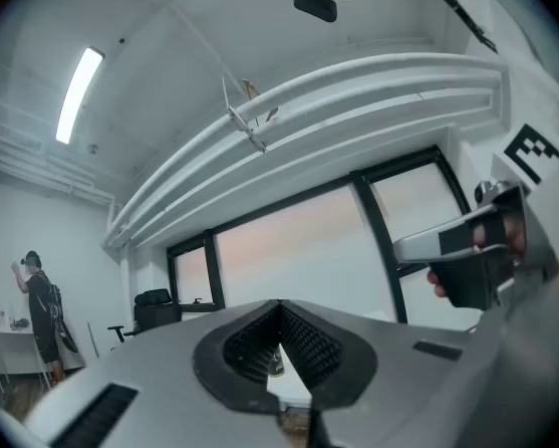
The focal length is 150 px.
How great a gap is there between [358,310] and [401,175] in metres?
1.250

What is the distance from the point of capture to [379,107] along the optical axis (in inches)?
32.82

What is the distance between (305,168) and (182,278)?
6.942ft

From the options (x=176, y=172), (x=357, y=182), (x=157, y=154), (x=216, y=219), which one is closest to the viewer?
(x=176, y=172)

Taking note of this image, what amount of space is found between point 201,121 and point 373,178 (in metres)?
2.328

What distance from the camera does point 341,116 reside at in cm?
94.6

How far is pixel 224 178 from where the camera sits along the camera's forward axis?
130.5 centimetres

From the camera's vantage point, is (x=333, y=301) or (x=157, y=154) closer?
(x=333, y=301)

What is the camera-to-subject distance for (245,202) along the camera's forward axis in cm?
138.1

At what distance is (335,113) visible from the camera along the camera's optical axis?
2.748 ft

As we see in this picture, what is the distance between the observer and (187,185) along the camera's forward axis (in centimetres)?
119.7

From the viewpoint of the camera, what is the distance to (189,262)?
6.059ft

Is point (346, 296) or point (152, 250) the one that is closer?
point (346, 296)

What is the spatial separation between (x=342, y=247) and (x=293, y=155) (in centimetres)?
89.6

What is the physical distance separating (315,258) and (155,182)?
1540 millimetres

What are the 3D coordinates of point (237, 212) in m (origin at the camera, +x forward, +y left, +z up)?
(1.536, 0.438, 0.120)

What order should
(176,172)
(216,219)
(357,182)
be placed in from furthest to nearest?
(216,219), (357,182), (176,172)

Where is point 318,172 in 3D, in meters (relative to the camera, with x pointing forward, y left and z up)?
(1.176, -0.318, 0.420)

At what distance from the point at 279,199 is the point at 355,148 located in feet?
2.680

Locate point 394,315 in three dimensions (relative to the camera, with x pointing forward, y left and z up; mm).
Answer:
(929, -920, -730)

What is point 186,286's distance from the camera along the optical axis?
1803 mm

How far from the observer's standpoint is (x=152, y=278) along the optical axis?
5.534 ft

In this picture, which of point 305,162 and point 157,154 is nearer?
point 305,162
